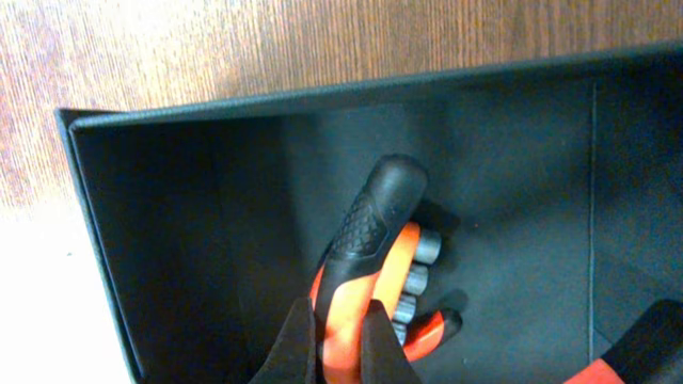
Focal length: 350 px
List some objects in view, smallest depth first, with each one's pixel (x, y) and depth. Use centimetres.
- orange socket bit holder: [392, 278], 15.1 cm
- black storage box: [555, 190], 16.2 cm

